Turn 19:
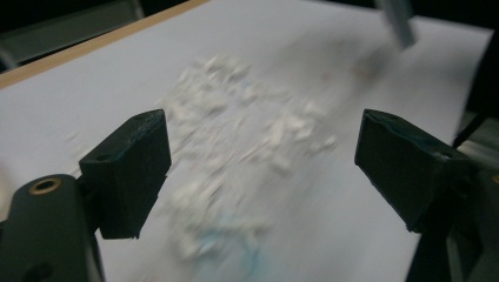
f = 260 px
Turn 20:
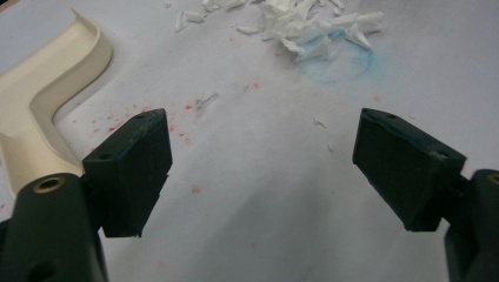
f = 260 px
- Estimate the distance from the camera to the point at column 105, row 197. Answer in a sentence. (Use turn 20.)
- The distance between the lens and the point at column 105, row 197 is 7.2 centimetres.
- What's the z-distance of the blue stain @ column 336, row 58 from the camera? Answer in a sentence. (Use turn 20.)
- Measured from the camera, the blue stain @ column 336, row 58 is 15.9 centimetres away.
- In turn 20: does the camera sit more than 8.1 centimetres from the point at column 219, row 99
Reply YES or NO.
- YES
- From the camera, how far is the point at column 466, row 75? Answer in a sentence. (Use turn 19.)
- The scene depth at the point at column 466, row 75 is 32.0 centimetres.
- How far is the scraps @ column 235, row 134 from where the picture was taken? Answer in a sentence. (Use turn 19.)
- The distance between the lens and the scraps @ column 235, row 134 is 26.2 centimetres.
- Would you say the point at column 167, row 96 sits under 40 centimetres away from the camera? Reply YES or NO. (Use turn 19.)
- YES
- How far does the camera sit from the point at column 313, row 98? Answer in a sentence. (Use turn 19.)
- The camera sees the point at column 313, row 98 at a depth of 30.0 centimetres.
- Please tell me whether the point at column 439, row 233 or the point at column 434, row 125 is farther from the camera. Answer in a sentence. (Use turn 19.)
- Of the point at column 439, row 233 and the point at column 434, row 125, the more distant from the viewpoint is the point at column 434, row 125.
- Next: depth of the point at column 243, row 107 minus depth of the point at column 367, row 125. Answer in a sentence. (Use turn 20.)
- The distance from the camera to the point at column 243, row 107 exceeds that to the point at column 367, row 125 by 6.4 centimetres.
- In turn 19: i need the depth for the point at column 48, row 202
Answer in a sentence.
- The camera sees the point at column 48, row 202 at a depth of 6.1 centimetres.
